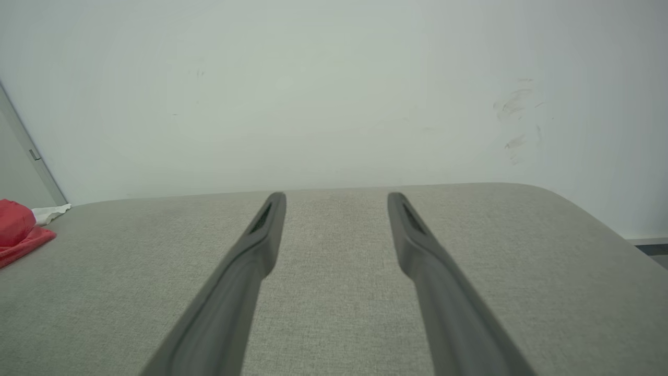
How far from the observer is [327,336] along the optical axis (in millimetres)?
224

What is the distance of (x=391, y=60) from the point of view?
0.565 metres

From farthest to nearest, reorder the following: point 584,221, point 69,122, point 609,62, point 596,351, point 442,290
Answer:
point 69,122 → point 609,62 → point 584,221 → point 596,351 → point 442,290

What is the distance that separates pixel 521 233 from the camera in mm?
331

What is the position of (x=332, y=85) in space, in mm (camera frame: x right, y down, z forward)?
(-3, -239, 599)

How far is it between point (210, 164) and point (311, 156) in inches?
11.69

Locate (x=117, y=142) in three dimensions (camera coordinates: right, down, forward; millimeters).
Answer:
(-636, -130, 721)

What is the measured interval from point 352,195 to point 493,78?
420 millimetres

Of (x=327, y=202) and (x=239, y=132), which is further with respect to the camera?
(x=239, y=132)

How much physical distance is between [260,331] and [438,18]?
636 millimetres

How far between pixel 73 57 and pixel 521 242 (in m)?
1.062

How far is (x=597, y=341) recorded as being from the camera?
19.7 centimetres

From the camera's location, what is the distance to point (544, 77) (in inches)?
21.48

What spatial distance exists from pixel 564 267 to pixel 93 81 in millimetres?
1050

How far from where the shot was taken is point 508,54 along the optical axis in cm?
53.5

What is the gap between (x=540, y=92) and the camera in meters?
0.559

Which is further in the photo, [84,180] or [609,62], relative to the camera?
[84,180]

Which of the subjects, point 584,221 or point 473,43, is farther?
point 473,43

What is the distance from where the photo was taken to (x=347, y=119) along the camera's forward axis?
0.628 metres

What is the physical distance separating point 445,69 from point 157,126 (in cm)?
75.2

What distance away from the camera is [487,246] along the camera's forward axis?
0.312 metres

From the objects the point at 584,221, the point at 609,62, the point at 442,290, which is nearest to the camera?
the point at 442,290

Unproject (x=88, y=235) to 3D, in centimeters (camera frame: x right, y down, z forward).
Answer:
(-42.5, 8.4, 42.1)
